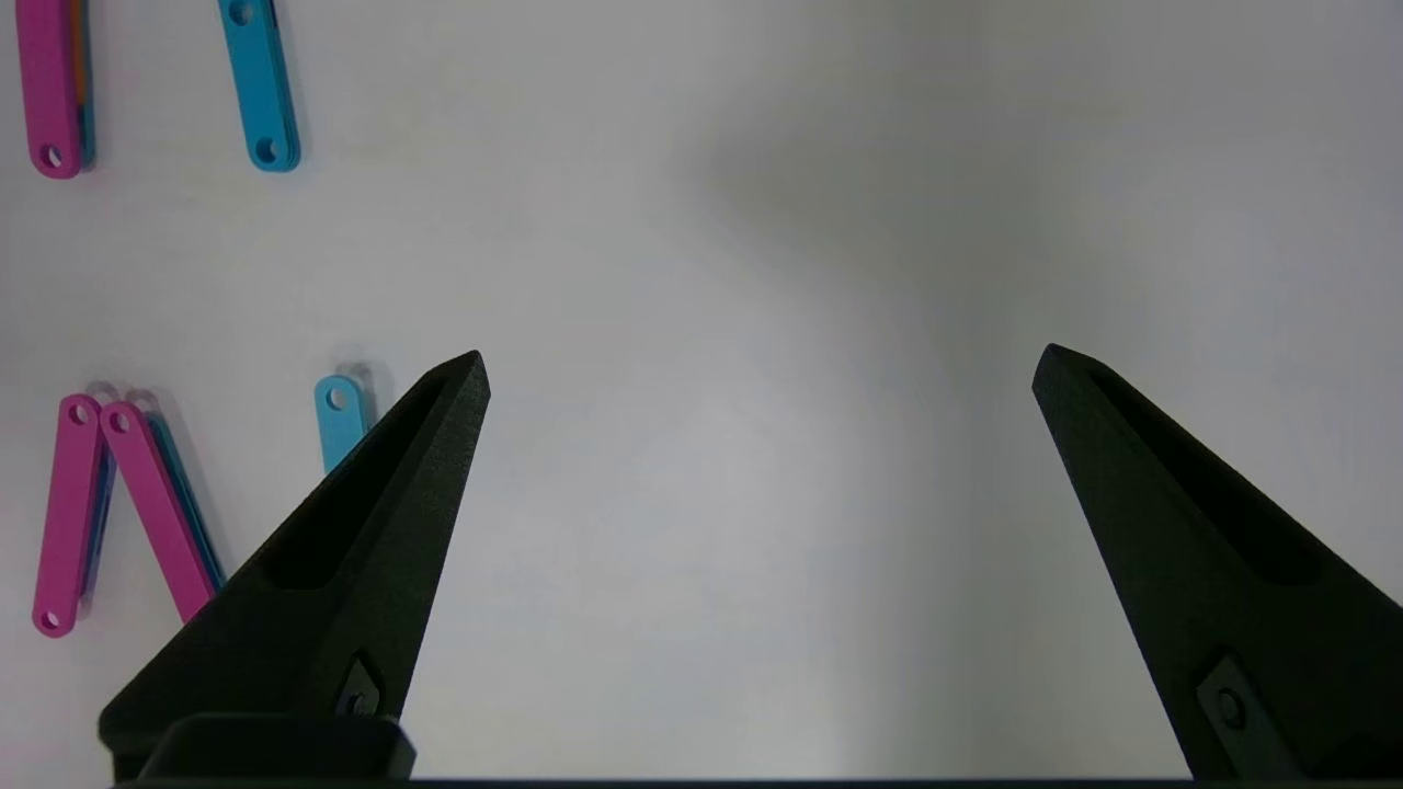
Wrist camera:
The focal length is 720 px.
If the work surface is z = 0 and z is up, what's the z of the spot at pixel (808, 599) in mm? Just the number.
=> 0
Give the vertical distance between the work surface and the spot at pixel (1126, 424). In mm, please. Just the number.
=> 171
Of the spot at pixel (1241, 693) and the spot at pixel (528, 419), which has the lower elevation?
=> spot at pixel (528, 419)
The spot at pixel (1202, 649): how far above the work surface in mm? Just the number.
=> 195
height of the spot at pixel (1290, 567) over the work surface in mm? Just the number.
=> 195
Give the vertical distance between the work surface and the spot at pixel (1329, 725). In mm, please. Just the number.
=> 211
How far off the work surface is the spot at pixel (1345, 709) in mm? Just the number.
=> 211
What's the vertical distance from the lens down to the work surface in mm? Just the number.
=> 277
